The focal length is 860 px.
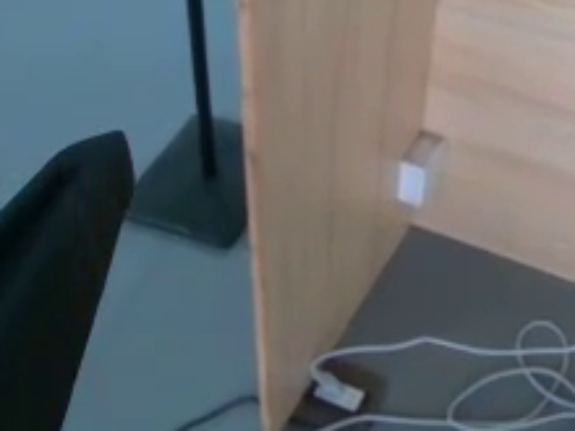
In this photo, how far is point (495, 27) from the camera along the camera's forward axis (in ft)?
3.83

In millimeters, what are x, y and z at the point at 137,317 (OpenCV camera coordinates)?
(-226, 158, 1390)

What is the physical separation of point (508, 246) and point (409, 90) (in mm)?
369

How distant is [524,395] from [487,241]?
0.28 m

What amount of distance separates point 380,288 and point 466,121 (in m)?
0.30

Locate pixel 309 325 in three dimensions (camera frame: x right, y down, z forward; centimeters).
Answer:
(3.3, 14.8, 117.5)

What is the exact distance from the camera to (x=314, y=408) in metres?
1.26

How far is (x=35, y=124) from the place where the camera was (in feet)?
5.62

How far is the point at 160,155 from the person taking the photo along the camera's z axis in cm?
161.0

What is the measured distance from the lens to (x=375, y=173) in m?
1.19

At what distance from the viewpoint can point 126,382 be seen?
1318mm

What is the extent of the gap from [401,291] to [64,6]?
1.04 metres

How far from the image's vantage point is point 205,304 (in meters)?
1.39

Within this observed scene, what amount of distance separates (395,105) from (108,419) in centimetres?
59.9

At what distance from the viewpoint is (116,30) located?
1898mm

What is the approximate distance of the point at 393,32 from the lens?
1.05m

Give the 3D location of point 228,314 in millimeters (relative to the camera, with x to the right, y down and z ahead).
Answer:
(-87, 155, 1378)
